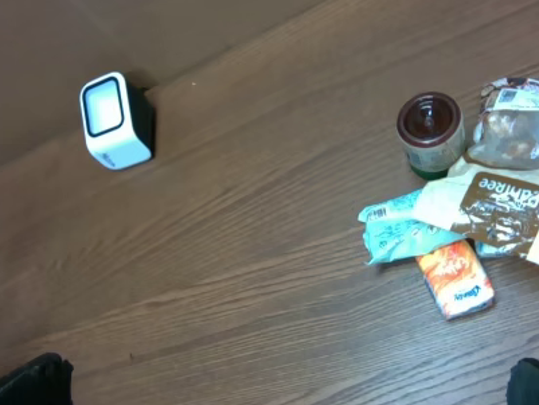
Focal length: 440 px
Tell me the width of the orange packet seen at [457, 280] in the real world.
About 5.4 cm
